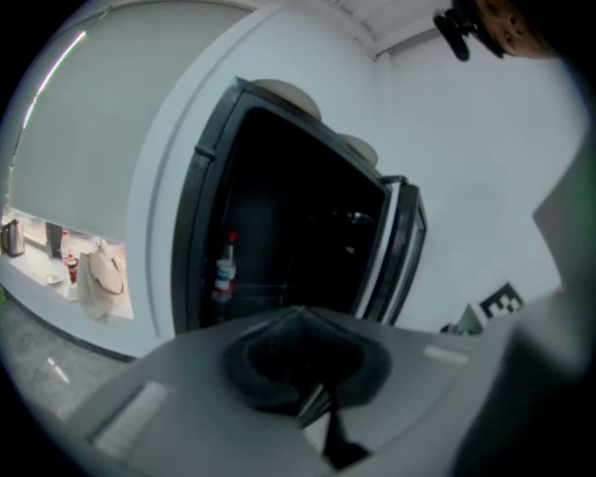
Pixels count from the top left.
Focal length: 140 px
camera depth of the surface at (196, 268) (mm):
128
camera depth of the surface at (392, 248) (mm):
276
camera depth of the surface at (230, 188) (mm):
392
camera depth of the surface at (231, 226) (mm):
413
